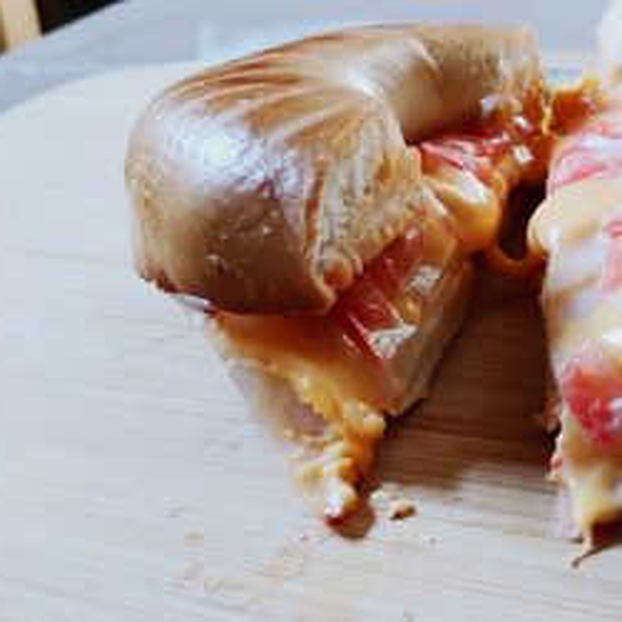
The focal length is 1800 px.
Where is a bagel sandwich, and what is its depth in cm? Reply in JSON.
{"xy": [334, 220], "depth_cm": 36.6}
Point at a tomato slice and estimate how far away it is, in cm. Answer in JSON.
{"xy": [600, 394], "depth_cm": 34.2}
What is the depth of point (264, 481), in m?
0.353
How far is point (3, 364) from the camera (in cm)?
39.8
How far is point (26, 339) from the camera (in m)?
0.408
